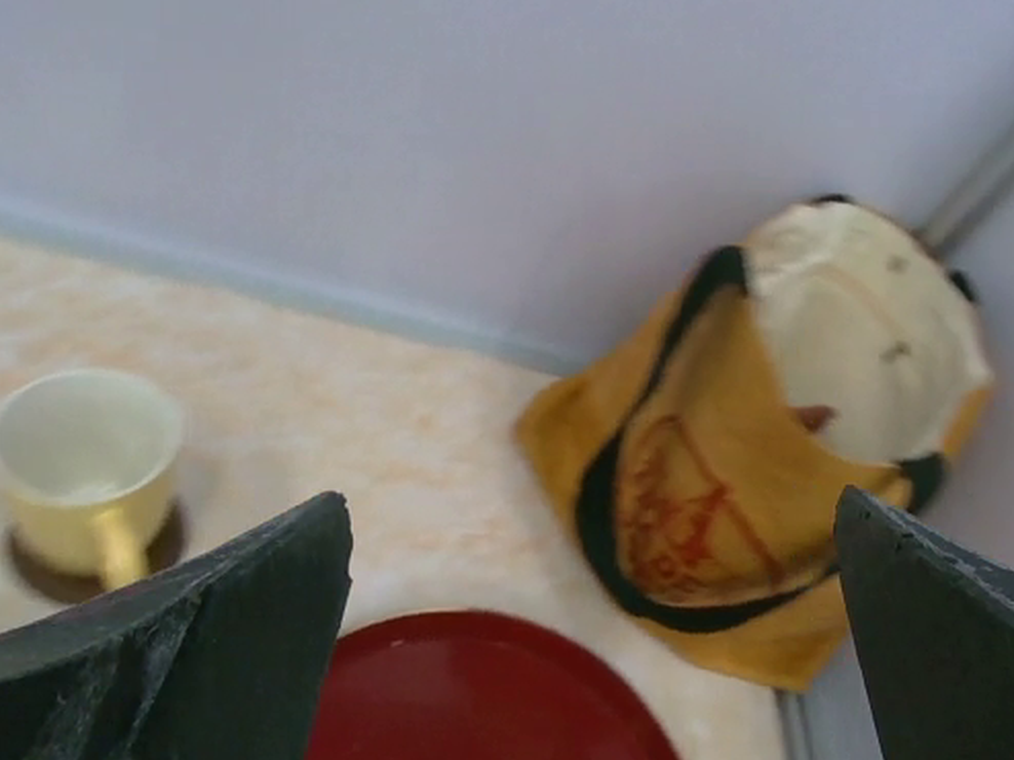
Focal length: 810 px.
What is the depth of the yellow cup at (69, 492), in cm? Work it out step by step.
True size ≈ 11.3 cm
Edges: (45, 564), (112, 370)
Apparent size = sqrt((112 - 45)^2 + (564 - 370)^2) = 205 px
Distance = focal length * true size / apparent size = 810 * 11.3 / 205 = 44.6 cm
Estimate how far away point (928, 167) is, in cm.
60.4
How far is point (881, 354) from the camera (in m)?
0.63
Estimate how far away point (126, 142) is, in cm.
55.1
